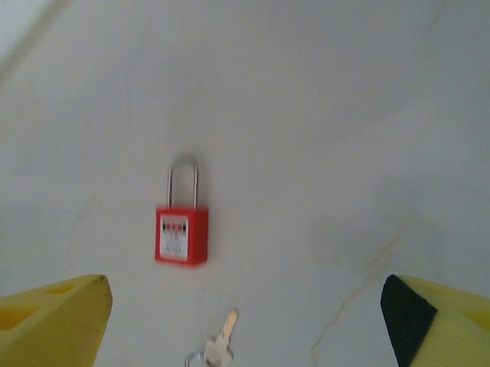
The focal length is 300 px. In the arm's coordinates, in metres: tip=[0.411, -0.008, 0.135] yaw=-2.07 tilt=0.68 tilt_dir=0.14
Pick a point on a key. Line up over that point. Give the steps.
Key: pixel (218, 355)
Going straight down, the gripper lands at: (325, 244)
Gap right in the picture ≈ -0.083 m
Gap up in the picture ≈ -0.093 m
Picture right, in the arm's axes = (cos(yaw), sin(yaw)) = (cos(-2.07), sin(-2.07)) = (-0.479, -0.878)
Picture up, in the arm's axes = (-sin(yaw), cos(yaw)) = (0.878, -0.479)
Move = gap right × picture right + gap up × picture up = -0.083 × (-0.479, -0.878) + (-0.093) × (0.878, -0.479) = (-0.042, 0.117) m
Target = tip + move = (0.411, -0.008) + (-0.042, 0.117) = (0.369, 0.109) m
Distance to move = √((-0.042)² + 0.117²) = 0.124 m
Lined up to begin with (within 0.02 m)? 0.124 ≥ 0.02, so no
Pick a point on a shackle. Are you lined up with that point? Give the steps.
Shackle: pixel (184, 160)
Going straight down, the gripper lands at: (325, 244)
Gap right in the picture ≈ -0.116 m
Gap up in the picture ≈ 0.063 m
Picture right, in the arm's axes = (cos(yaw), sin(yaw)) = (cos(-2.07), sin(-2.07)) = (-0.479, -0.878)
Picture up, in the arm's axes = (-sin(yaw), cos(yaw)) = (0.878, -0.479)
Move = gap right × picture right + gap up × picture up = -0.116 × (-0.479, -0.878) + 0.063 × (0.878, -0.479) = (0.111, 0.072) m
Target = tip + move = (0.411, -0.008) + (0.111, 0.072) = (0.522, 0.064) m
Distance to move = √(0.111² + 0.072²) = 0.132 m
Lined up (within 0.02 m)? 0.132 ≥ 0.02, so no
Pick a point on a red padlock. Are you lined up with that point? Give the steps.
Red padlock: pixel (181, 245)
Going straight down, the gripper lands at: (325, 244)
Gap right in the picture ≈ -0.106 m
Gap up in the picture ≈ -0.006 m
Picture right, in the arm's axes = (cos(yaw), sin(yaw)) = (cos(-2.07), sin(-2.07)) = (-0.479, -0.878)
Picture up, in the arm's axes = (-sin(yaw), cos(yaw)) = (0.878, -0.479)
Move = gap right × picture right + gap up × picture up = -0.106 × (-0.479, -0.878) + (-0.006) × (0.878, -0.479) = (0.046, 0.096) m
Target = tip + move = (0.411, -0.008) + (0.046, 0.096) = (0.457, 0.088) m
Distance to move = √(0.046² + 0.096²) = 0.106 m
Lined up (within 0.02 m)? 0.106 ≥ 0.02, so no
